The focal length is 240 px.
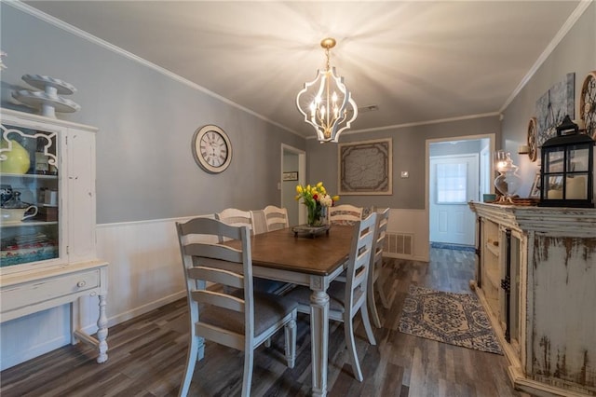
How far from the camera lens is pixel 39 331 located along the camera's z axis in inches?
65.6

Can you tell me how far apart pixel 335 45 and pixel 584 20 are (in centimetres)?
158

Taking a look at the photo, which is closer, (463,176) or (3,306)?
(3,306)

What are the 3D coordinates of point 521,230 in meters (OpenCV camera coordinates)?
(1.29, 0.19, 1.41)

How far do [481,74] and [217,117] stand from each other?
2920 mm

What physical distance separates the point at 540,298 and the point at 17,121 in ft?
10.1

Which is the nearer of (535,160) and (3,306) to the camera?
(3,306)

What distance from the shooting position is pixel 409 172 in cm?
418

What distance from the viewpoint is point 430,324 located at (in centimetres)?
206

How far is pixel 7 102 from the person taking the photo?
1.57 m

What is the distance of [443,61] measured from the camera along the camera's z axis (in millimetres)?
2207

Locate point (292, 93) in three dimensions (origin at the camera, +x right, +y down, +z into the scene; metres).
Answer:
(-0.06, -1.27, 2.96)

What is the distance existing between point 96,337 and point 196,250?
1.48 m

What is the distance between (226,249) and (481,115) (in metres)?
4.26

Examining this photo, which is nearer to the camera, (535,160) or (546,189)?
(546,189)

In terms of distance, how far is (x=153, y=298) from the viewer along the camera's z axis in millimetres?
2348

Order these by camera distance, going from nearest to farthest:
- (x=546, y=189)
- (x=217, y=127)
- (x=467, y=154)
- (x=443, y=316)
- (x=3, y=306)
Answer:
(x=3, y=306)
(x=546, y=189)
(x=443, y=316)
(x=217, y=127)
(x=467, y=154)

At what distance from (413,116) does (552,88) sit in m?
1.91

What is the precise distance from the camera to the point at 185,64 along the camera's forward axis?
7.61 ft

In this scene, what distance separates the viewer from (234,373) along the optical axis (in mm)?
1516

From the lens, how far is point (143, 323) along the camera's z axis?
82.2 inches

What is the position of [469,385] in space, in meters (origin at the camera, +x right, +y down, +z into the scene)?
(1.00, 1.08, 1.41)

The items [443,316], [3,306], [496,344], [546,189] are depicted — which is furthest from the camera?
[443,316]
